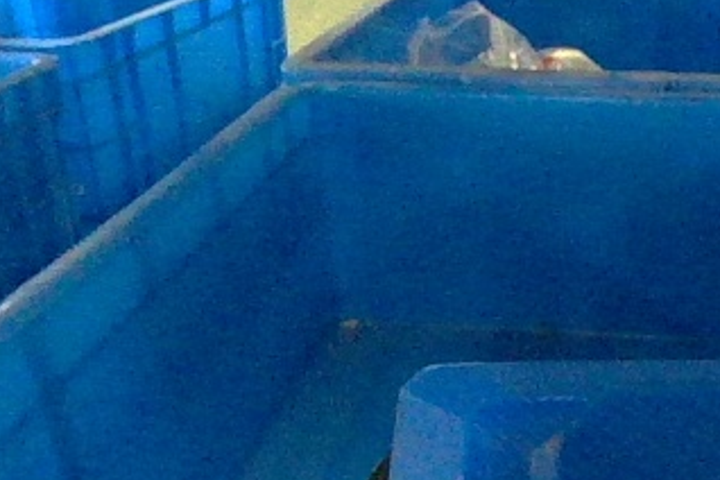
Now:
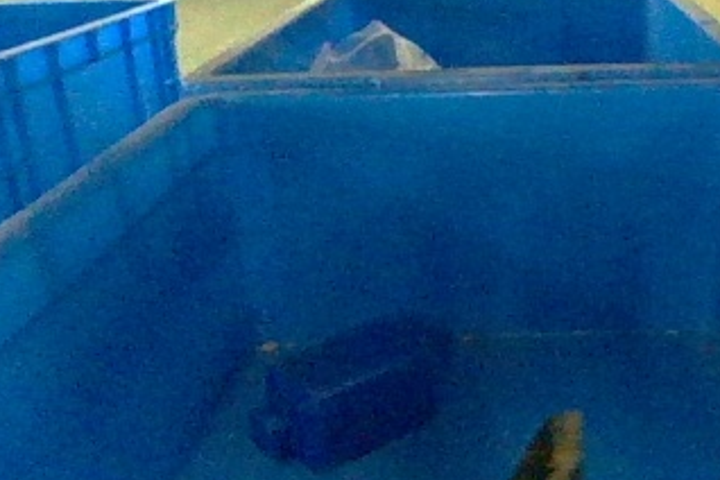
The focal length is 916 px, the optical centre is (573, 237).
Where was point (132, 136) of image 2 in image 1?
[229, 130]
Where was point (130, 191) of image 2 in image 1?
[225, 186]
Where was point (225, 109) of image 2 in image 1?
[320, 99]
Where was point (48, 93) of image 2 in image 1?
[162, 58]
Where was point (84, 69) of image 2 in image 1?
[197, 32]
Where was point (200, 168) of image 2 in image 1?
[293, 158]
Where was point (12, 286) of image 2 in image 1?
[112, 286]
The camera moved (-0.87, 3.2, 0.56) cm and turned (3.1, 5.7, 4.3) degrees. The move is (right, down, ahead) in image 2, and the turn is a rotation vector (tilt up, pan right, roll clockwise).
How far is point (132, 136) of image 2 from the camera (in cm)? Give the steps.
Match in image 1: (229, 130)
Lens distortion: small
Corrected for the turn = (229, 130) rotated by (-3.1, -5.7, -4.3) degrees = (117, 207)
Parallax in y = 207 - 136 = 71 px
Pixels from centre = 207 - 237 = -30 px
Depth = (focal length * move down - pixels from centre * move ahead) / parallax = (916 * 3.2 - (-30) * 0.56) / 71 = (2931.2 - (-16.8)) / 71 = 2948 / 71 = 41.5 cm
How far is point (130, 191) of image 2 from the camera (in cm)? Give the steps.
Match in image 1: (225, 186)
Lens distortion: small
Corrected for the turn = (225, 186) rotated by (-3.1, -5.7, -4.3) degrees = (116, 265)
Parallax in y = 265 - 191 = 74 px
Pixels from centre = 265 - 237 = 28 px
Depth = (focal length * move down - pixels from centre * move ahead) / parallax = (916 * 3.2 - 28 * 0.56) / 74 = (2931.2 - 15.68) / 74 = 2915.52 / 74 = 39.4 cm
